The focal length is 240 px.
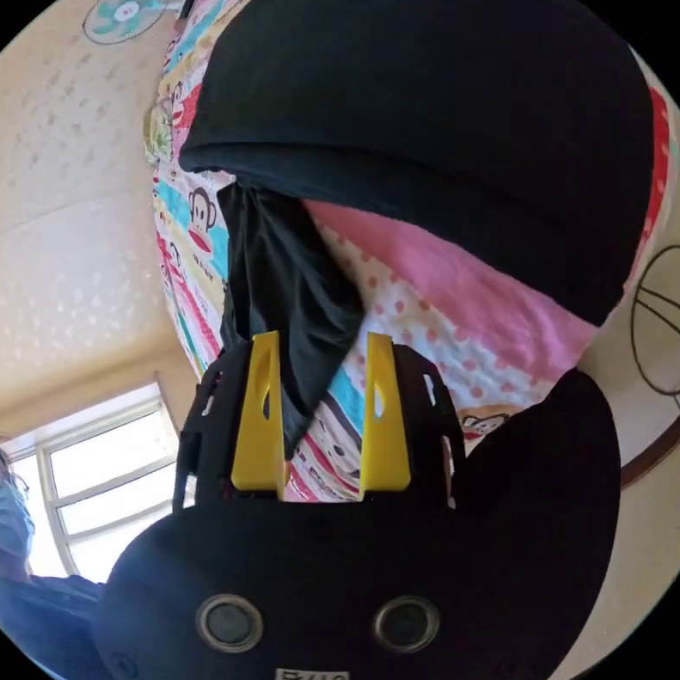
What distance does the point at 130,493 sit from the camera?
947 mm

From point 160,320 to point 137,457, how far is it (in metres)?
0.95

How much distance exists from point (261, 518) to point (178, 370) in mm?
1805

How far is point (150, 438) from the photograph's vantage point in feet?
4.10

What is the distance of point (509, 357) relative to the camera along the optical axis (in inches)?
5.18

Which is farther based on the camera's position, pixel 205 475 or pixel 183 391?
pixel 183 391

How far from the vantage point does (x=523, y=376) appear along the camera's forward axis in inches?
5.14

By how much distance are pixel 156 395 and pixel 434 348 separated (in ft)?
6.04

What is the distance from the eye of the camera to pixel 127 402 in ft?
3.99

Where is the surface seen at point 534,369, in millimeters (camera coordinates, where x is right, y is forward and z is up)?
(124, 126, -18)

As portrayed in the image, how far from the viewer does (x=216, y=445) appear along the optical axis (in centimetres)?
6.4

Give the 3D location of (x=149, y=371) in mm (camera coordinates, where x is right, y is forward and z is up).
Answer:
(-1336, 1355, -221)

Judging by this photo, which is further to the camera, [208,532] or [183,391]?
[183,391]

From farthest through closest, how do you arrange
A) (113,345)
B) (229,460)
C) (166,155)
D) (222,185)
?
(113,345) > (166,155) > (222,185) > (229,460)

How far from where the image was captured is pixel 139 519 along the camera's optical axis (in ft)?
2.83

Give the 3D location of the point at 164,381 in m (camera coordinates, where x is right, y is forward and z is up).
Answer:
(-1.196, 1.365, -0.281)

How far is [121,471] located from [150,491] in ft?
0.84

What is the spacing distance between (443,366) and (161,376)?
1.80 metres

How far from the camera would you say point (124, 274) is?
954mm

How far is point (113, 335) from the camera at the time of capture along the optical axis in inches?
43.62

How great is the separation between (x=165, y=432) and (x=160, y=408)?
0.18 meters

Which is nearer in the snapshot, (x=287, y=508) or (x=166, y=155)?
(x=287, y=508)

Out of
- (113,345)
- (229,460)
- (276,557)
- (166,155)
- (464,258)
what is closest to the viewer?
(276,557)
